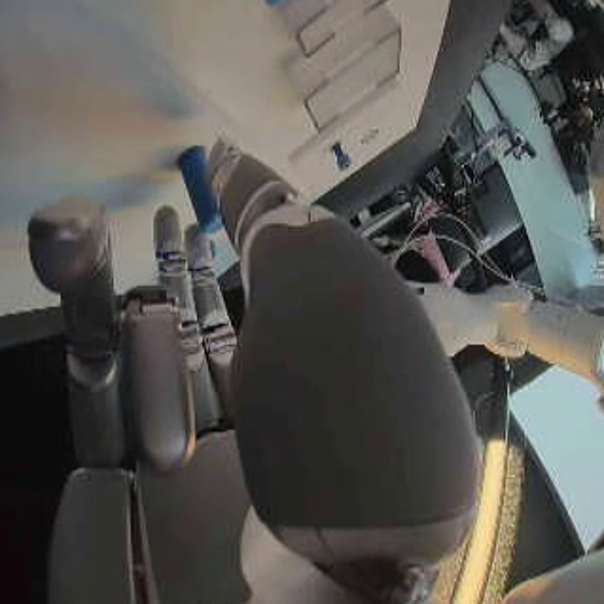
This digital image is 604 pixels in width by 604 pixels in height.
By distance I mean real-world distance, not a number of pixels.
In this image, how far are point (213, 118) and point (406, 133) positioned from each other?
1.005 ft

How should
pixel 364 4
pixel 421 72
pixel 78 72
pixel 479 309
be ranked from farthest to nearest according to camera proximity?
pixel 479 309 → pixel 421 72 → pixel 364 4 → pixel 78 72

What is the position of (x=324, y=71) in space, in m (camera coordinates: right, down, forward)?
(0.016, -0.106, 0.123)

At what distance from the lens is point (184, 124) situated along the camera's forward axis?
11.1cm

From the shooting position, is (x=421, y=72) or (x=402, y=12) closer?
(x=402, y=12)

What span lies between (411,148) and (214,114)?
1.341 feet

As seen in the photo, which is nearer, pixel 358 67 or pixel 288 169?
pixel 358 67

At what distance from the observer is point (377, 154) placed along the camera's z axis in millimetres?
336

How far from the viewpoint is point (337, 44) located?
0.110m

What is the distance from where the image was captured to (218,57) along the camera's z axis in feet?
0.299

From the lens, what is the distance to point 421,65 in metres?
0.186

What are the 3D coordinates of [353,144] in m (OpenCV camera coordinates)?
(0.060, -0.137, 0.258)

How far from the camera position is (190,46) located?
0.255 feet

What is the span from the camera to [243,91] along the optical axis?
0.390ft

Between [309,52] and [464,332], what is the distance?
0.421 metres

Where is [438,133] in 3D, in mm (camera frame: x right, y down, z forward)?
(270, -249, 411)

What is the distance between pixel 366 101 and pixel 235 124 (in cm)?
12.7

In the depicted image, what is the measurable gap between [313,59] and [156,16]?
8.5 centimetres

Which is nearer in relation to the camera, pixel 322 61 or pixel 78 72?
pixel 78 72

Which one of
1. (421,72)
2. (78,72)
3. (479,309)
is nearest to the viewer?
(78,72)

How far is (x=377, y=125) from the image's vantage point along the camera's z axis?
9.97 inches

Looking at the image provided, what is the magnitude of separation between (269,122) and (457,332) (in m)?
0.391

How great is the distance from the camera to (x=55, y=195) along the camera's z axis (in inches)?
3.30
